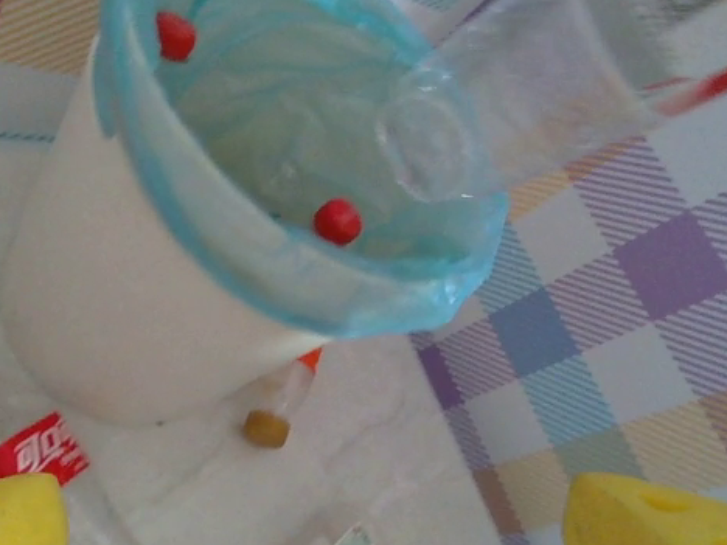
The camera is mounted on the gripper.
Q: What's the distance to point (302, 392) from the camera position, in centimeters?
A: 57.1 centimeters
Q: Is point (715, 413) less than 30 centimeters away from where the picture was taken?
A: No
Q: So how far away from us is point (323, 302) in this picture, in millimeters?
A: 306 millimeters
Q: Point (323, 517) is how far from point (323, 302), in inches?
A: 13.7 inches
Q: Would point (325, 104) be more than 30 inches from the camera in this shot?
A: No
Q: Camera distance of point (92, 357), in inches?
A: 15.8 inches
